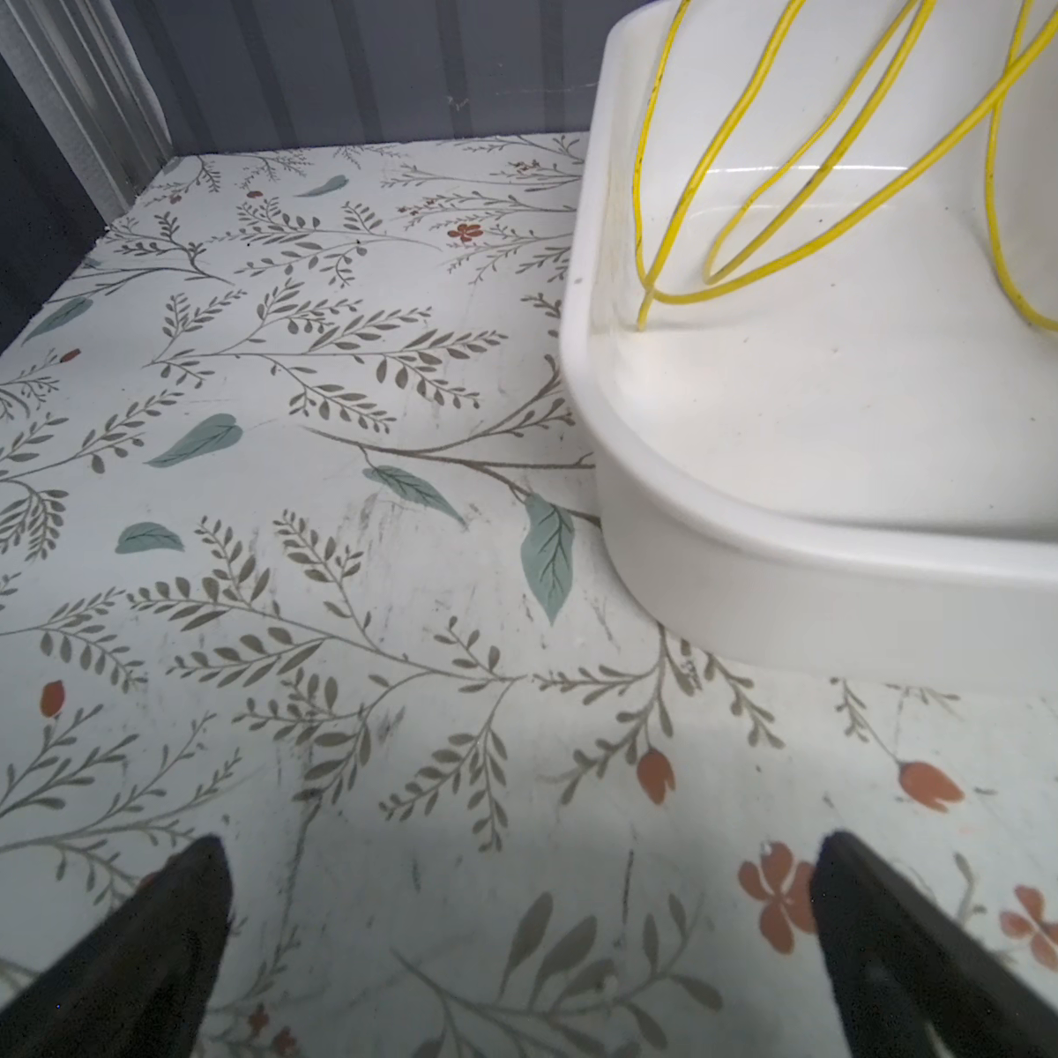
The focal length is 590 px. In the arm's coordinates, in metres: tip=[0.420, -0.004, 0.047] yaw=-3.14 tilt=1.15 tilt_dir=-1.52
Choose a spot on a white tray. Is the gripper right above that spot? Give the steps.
White tray: pixel (917, 490)
Going straight down, the gripper lands at: (532, 909)
Gap right in the image ≈ 0.109 m
Gap up in the image ≈ 0.091 m
Image right, in the arm's axes = (cos(yaw), sin(yaw)) = (cos(-3.14), sin(-3.14)) = (-1.000, -0.002)
Image up, in the arm's axes = (-sin(yaw), cos(yaw)) = (0.002, -1.000)
Move = gap right × image right + gap up × image up = 0.109 × (-1.000, -0.002) + 0.091 × (0.002, -1.000) = (-0.109, -0.091) m
Goal = tip + move = (0.420, -0.004) + (-0.109, -0.091) = (0.311, -0.095) m
Length of the move = √((-0.109)² + (-0.091)²) = 0.142 m
Lined up (within 0.02 m)? 0.142 ≥ 0.02, so no
